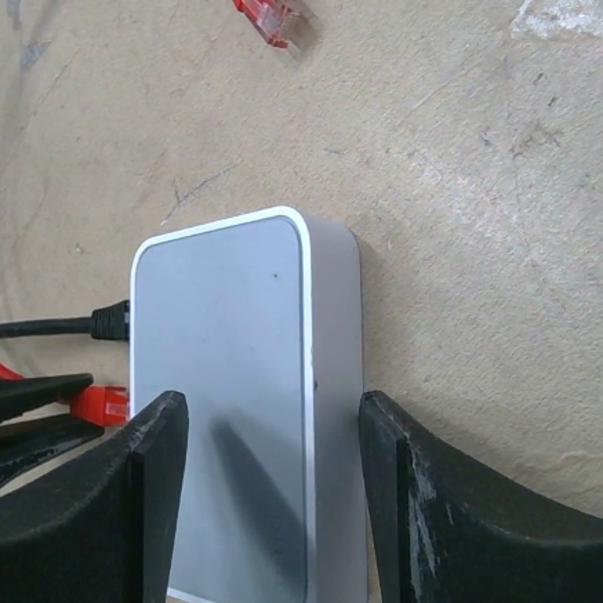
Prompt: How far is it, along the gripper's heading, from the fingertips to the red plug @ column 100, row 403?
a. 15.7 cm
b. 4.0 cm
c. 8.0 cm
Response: b. 4.0 cm

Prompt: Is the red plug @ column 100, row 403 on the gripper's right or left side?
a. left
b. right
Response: a. left

